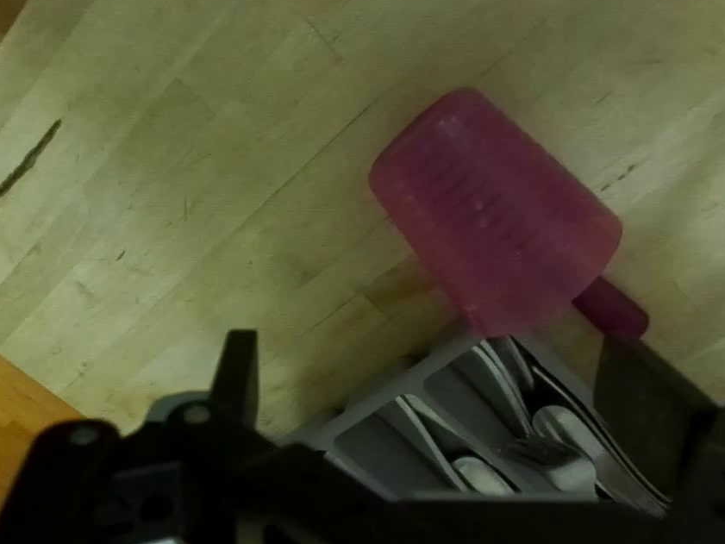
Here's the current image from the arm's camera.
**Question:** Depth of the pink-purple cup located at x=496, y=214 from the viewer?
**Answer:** 23.9 centimetres

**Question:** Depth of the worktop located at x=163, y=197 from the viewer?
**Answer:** 31.7 centimetres

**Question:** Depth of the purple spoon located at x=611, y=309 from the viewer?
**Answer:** 32.4 centimetres

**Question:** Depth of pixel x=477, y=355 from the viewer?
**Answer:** 33.3 centimetres

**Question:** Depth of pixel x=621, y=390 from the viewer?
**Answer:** 15.3 centimetres

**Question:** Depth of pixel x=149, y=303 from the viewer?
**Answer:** 35.2 centimetres

